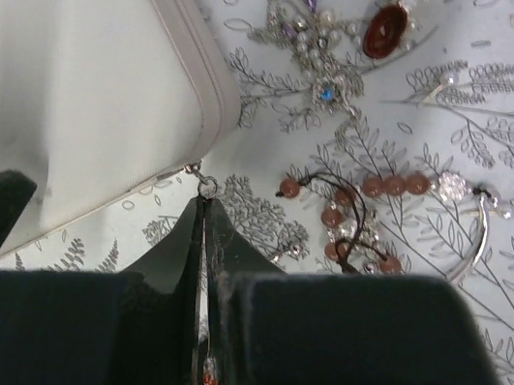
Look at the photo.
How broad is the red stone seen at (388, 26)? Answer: The width of the red stone seen at (388, 26) is 0.012 meters.
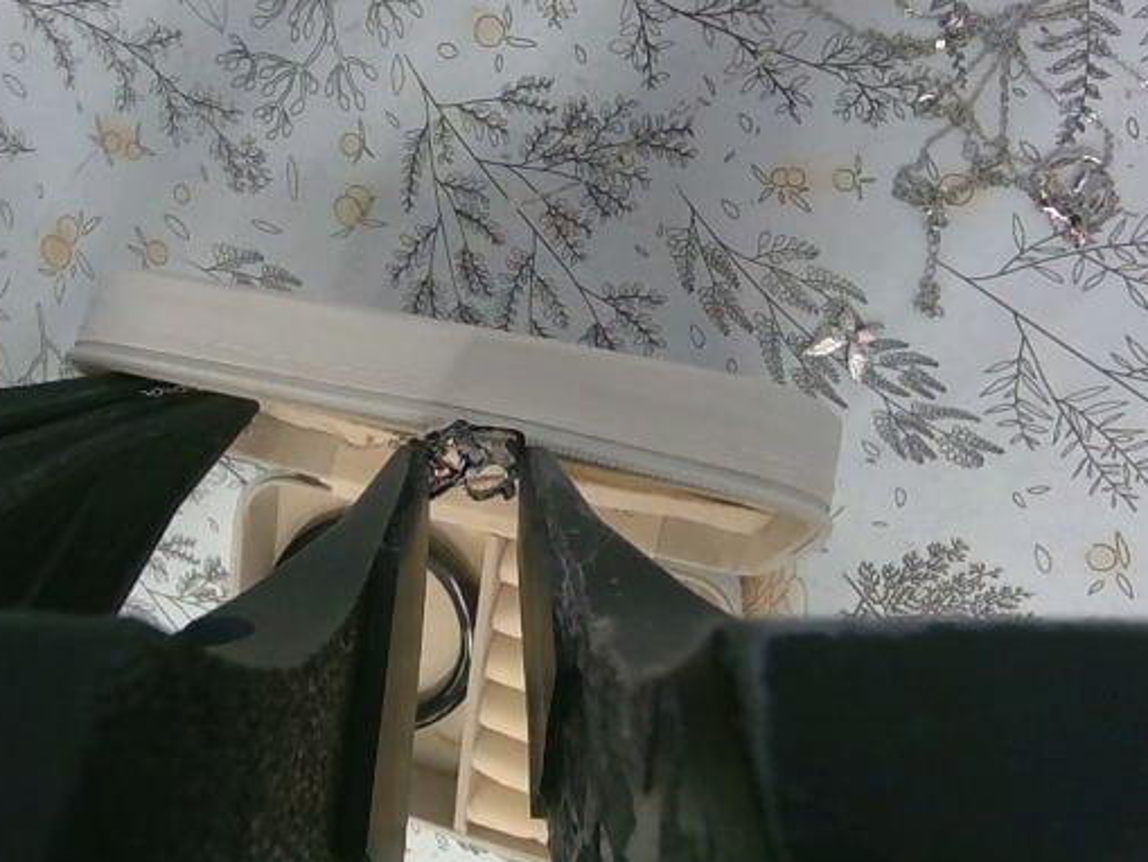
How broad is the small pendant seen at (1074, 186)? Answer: The width of the small pendant seen at (1074, 186) is 0.022 meters.
